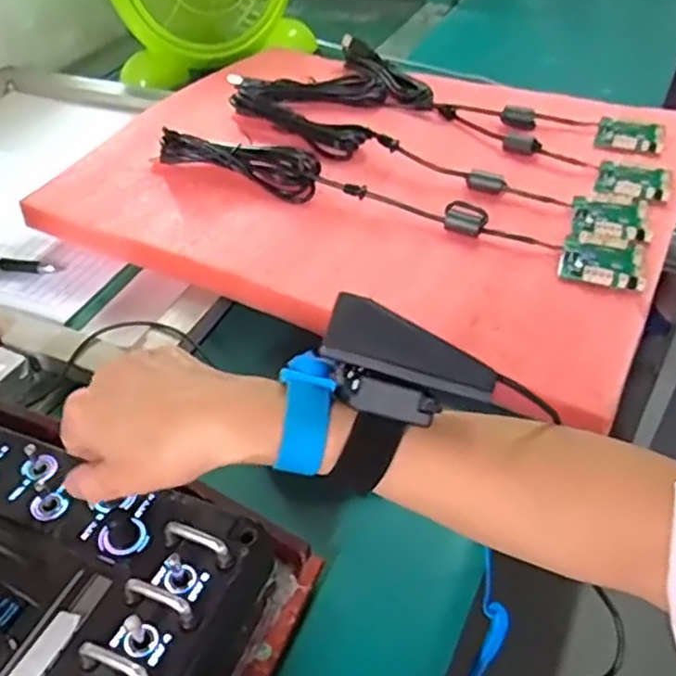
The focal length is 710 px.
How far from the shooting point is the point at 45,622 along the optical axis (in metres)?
0.31

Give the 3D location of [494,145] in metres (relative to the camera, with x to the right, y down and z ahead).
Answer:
(0.147, -0.183, 0.696)

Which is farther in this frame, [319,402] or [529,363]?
[529,363]

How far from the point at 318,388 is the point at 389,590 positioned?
159 millimetres

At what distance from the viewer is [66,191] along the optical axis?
1.993 ft

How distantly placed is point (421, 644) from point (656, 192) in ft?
1.43

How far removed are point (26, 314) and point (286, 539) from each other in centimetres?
30.3

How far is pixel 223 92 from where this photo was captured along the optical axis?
2.390ft

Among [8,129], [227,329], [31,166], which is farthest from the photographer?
[8,129]

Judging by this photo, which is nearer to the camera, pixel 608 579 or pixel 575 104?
pixel 608 579

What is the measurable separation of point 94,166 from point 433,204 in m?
0.31

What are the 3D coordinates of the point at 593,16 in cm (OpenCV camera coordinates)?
(35.8, -45.4, 105.0)

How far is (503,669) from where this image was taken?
40.98 inches

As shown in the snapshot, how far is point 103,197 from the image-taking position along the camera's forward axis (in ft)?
1.97

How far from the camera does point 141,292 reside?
1.876 ft

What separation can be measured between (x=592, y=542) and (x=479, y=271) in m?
0.29

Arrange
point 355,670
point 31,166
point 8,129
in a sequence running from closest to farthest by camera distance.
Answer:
1. point 355,670
2. point 31,166
3. point 8,129

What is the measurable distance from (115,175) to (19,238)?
107 millimetres

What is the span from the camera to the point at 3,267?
0.60 metres

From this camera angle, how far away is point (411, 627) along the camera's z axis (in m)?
0.39

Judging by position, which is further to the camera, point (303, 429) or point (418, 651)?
point (418, 651)

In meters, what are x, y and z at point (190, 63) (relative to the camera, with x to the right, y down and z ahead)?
(-0.188, -0.346, 0.905)

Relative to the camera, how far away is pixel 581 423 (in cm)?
45.7
